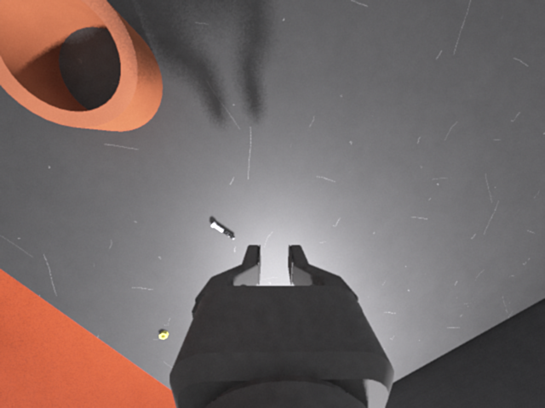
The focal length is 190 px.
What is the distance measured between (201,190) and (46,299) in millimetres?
241

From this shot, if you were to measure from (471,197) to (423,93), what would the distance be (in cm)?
18.2

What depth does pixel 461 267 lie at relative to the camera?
332 millimetres

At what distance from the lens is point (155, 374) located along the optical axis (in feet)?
0.989

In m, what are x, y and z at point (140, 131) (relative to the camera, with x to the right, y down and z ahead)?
(-0.139, -0.076, 0.199)

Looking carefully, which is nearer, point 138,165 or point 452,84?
point 138,165

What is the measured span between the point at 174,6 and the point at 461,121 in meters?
0.354

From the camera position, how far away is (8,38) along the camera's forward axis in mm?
136

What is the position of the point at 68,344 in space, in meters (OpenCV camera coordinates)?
(-1.190, 0.823, 1.110)

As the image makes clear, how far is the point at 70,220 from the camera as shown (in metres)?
0.215

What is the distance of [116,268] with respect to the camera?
0.240 metres

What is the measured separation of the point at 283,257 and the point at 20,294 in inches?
60.75

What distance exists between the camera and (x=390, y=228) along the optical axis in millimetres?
284

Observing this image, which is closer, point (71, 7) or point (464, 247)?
point (71, 7)

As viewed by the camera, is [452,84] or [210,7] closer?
[210,7]

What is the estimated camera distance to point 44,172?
197 millimetres

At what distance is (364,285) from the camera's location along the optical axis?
0.311 m
